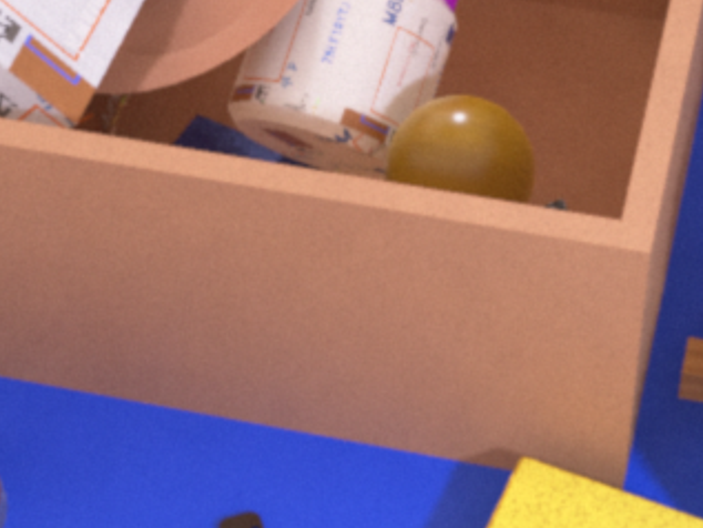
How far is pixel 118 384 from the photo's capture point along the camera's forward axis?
34.35 inches

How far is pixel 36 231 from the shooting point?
2.601 feet

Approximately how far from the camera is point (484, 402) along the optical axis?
808 millimetres

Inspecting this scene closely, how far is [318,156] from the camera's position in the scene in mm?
898

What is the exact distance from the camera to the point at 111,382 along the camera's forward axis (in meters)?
0.872

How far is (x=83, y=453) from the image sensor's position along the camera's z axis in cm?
86.4

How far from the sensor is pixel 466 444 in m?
0.838
